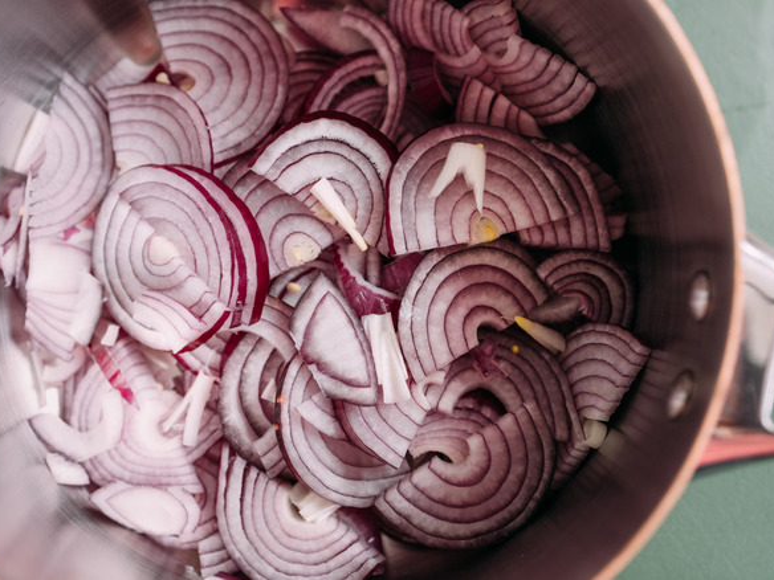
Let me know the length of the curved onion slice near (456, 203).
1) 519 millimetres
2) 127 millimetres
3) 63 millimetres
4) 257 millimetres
3

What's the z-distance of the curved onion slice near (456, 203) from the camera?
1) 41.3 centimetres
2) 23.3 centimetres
2

